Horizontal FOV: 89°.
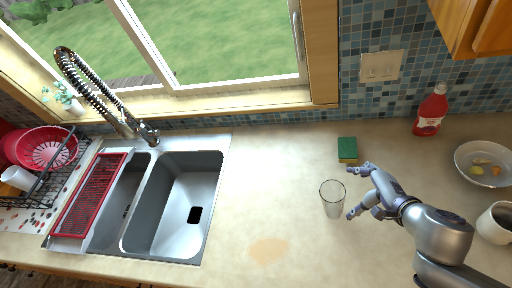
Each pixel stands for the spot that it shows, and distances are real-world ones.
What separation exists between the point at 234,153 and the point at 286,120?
257 mm

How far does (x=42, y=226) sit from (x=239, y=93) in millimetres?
1011

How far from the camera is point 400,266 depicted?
2.311 ft

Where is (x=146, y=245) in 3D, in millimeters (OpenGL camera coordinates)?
(-460, -427, -1096)

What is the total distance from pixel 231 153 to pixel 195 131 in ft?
0.802

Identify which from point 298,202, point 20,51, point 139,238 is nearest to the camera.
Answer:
point 298,202

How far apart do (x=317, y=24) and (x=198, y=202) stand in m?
0.880

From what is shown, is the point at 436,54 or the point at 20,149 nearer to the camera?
the point at 436,54

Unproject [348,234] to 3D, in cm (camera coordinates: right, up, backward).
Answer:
(27.9, -27.3, -78.5)

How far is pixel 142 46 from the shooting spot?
1.011m

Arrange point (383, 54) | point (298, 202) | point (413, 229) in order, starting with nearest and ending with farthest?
point (413, 229), point (383, 54), point (298, 202)

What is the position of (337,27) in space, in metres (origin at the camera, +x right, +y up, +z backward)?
(0.228, 0.325, -0.728)

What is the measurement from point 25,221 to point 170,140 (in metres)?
0.717

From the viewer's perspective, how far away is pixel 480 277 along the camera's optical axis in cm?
41.9

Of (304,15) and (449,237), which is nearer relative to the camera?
(449,237)

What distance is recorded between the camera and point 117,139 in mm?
1322

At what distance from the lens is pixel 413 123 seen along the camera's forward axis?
0.906m

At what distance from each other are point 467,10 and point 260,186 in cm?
73.2

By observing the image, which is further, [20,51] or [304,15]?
[20,51]

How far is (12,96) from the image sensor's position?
121.9 cm

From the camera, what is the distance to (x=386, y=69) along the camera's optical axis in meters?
0.803

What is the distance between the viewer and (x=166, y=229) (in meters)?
1.153

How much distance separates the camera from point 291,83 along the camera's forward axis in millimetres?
1054
